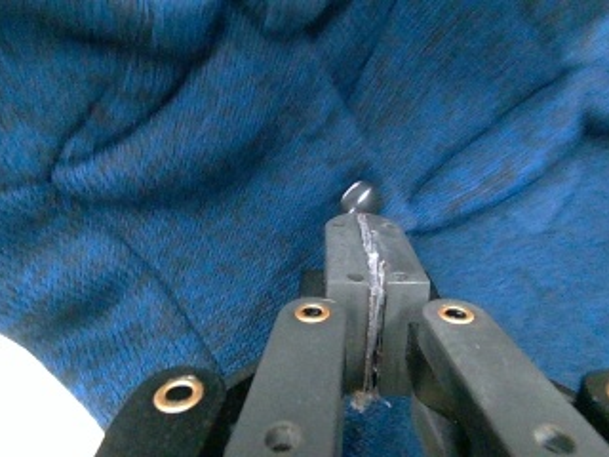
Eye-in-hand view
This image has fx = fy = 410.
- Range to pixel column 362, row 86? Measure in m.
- It's roughly 0.161 m from the lens.
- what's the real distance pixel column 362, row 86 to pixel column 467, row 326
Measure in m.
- I'd say 0.120 m.
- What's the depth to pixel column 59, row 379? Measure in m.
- It's about 0.120 m away.
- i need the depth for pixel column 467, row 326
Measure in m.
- It's about 0.064 m away.
